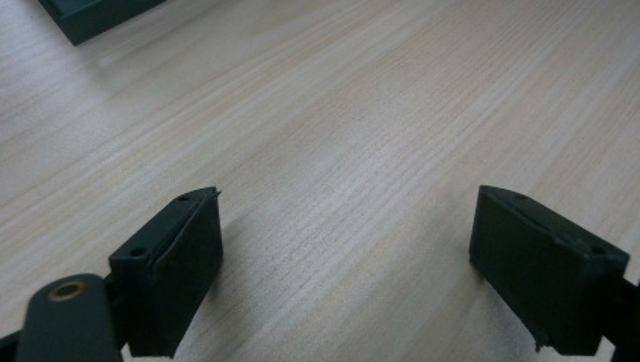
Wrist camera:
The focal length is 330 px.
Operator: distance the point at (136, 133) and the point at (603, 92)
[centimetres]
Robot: ~19.4 cm.
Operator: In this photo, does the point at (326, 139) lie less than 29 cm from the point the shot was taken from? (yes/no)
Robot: Yes.
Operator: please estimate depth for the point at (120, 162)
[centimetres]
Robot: ~12.1 cm.
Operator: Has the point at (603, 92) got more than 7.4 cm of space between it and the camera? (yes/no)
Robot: Yes.
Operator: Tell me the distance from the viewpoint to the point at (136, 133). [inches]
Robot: ~5.0 in.
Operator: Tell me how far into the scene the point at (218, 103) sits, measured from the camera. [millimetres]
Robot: ~135 mm.
